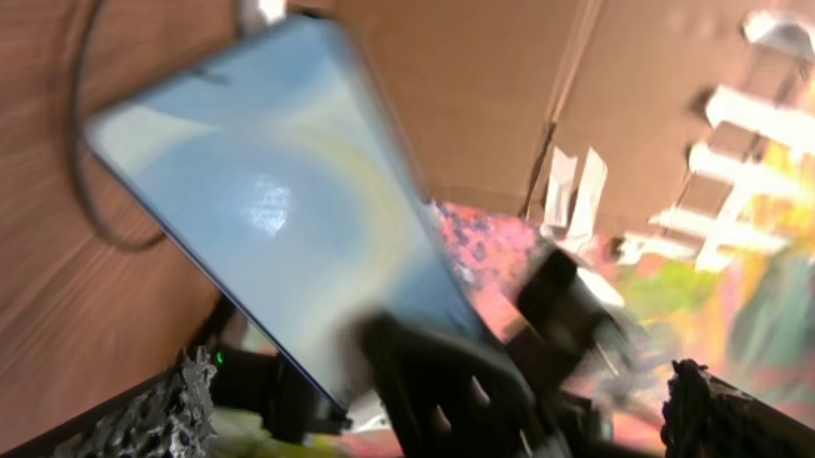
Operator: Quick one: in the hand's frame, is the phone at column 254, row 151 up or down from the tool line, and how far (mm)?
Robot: 23 millimetres up
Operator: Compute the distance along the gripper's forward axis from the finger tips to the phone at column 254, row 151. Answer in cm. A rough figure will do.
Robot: 8 centimetres
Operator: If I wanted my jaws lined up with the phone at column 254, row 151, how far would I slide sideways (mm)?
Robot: 60 millimetres left
